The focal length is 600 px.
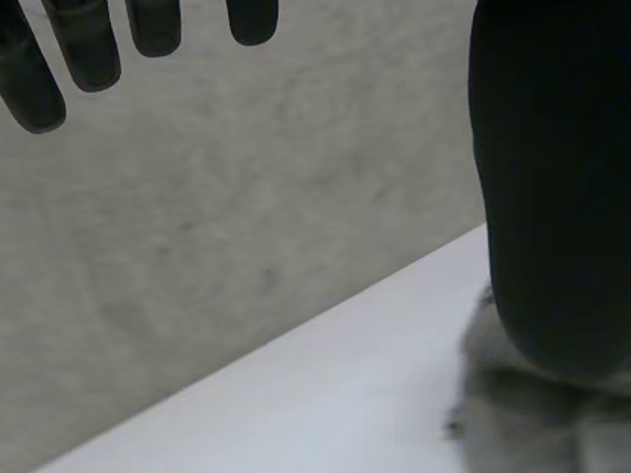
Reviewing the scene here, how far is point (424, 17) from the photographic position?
35.35 inches

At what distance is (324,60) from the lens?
794 mm

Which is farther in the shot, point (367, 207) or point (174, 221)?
point (367, 207)

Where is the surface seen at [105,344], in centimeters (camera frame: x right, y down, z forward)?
(-22.2, 11.4, 61.3)

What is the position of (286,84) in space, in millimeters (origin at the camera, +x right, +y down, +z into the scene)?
(-38, -192, 758)

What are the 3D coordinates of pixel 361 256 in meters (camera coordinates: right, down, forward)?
(0.059, 0.027, 0.805)

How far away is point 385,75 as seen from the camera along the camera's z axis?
85.0 cm

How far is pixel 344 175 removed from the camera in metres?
0.798

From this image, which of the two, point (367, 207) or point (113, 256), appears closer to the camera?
point (113, 256)

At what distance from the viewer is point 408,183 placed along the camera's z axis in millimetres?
859

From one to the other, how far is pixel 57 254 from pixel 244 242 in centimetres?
21.5

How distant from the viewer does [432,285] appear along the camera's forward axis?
74.3 cm

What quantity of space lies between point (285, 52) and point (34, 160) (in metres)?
0.339

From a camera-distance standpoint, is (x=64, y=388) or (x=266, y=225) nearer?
(x=64, y=388)

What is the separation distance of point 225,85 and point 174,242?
7.88 inches

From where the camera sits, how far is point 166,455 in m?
0.509

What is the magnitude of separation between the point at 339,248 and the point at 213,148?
0.212 meters

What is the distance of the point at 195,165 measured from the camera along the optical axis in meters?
0.682

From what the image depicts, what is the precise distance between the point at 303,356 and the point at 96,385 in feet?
0.721

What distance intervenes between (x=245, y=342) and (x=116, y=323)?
0.156 meters

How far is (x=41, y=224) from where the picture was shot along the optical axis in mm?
586
